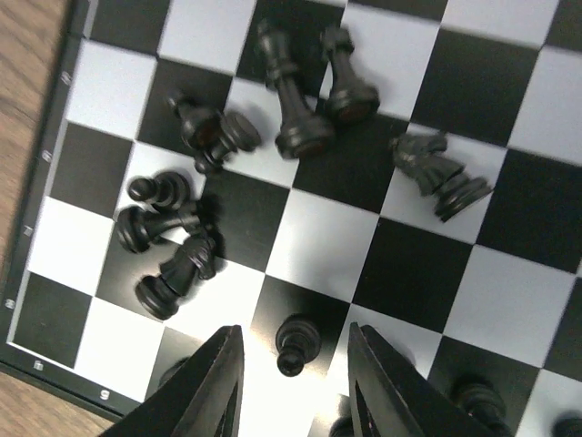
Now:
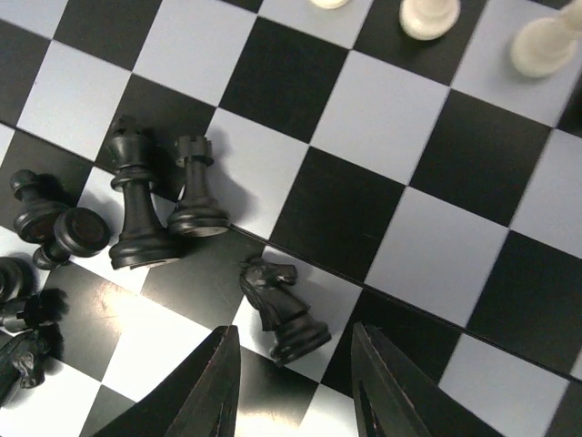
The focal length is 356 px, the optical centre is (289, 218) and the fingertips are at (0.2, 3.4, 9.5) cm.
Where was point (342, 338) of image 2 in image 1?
[492, 199]
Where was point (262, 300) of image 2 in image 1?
[420, 166]
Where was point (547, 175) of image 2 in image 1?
out of view
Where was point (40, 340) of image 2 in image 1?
[209, 238]
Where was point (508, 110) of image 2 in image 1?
out of view
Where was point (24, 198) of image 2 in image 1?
[180, 111]
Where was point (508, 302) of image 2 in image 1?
out of view
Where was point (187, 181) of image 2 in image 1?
[335, 69]
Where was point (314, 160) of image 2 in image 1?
[445, 40]
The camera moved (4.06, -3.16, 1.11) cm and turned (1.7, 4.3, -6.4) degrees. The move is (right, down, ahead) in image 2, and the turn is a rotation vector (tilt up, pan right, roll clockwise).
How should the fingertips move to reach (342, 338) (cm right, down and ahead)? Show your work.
Same point in image 1: (492, 199)
Lens distortion: small
With the camera's turn undone = (492, 199) rotated by (-1.7, -4.3, 6.4) degrees = (458, 230)
Parallax in x = 458 - 342 = 116 px
Pixels from centre = 458 - 289 = 169 px
Depth = (focal length * move right - pixels from centre * move ahead) / parallax = (356 * 4.06 - 169 * 1.11) / 116 = (1445.36 - 187.59) / 116 = 1257.77 / 116 = 10.8 cm
Right of the camera = (x - centre x) * depth / focal length = (342 - 289) * 10.8 / 356 = 1.6 cm
Down from the camera = (y - centre y) * depth / focal length = (338 - 218) * 10.8 / 356 = 3.6 cm
Offset = (right, down, depth) - fingertips = (1.6, 3.6, 10.8) - (0.2, 3.4, 9.5) = (1.4, 0.2, 1.3) cm
Between the fingers? maybe
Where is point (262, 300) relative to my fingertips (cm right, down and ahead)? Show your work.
Same point in image 1: (420, 166)
Lens distortion: small
With the camera's turn undone = (420, 166) rotated by (-1.7, -4.3, 6.4) degrees = (394, 191)
Parallax in x = 394 - 262 = 132 px
Pixels from centre = 394 - 289 = 105 px
Depth = (focal length * move right - pixels from centre * move ahead) / parallax = (356 * 4.06 - 105 * 1.11) / 132 = (1445.36 - 116.55) / 132 = 1328.81 / 132 = 10.1 cm
Right of the camera = (x - centre x) * depth / focal length = (262 - 289) * 10.1 / 356 = -0.8 cm
Down from the camera = (y - centre y) * depth / focal length = (300 - 218) * 10.1 / 356 = 2.3 cm
Offset = (right, down, depth) - fingertips = (-0.8, 2.3, 10.1) - (0.2, 3.4, 9.5) = (-1.0, -1.1, 0.6) cm
Between the fingers? maybe
